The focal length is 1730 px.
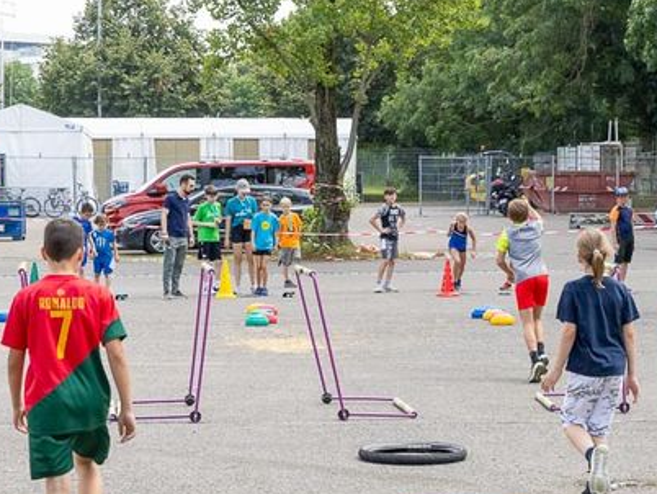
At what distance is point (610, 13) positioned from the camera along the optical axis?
58.6 metres

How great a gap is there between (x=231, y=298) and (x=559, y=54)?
117 ft

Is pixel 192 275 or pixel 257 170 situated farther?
pixel 257 170

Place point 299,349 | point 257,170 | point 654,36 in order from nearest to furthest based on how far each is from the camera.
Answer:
point 299,349 < point 257,170 < point 654,36

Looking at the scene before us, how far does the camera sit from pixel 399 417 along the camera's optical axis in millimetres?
13527

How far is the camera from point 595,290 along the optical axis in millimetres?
10041

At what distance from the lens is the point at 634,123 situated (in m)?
63.1

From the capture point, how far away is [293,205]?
37702 mm

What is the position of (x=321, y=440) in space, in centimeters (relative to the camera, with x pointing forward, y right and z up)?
(1243, -5, -140)

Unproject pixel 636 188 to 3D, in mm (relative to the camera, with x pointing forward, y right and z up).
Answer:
(59364, 10638, 2008)

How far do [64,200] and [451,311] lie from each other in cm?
3721

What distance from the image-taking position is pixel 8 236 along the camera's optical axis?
4339 centimetres

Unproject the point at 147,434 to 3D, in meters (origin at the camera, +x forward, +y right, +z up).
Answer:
(12.84, -1.34, -1.39)

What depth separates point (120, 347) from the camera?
304 inches

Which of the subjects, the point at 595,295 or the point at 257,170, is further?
the point at 257,170

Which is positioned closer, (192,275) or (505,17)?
(192,275)

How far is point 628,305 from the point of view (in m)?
10.1

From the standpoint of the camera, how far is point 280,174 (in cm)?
4008

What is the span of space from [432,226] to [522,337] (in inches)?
1256

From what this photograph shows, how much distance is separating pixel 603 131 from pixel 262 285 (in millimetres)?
40174

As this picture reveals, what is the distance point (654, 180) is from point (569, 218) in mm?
8060

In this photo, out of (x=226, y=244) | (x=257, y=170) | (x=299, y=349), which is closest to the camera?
(x=299, y=349)

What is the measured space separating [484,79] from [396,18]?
30.7m
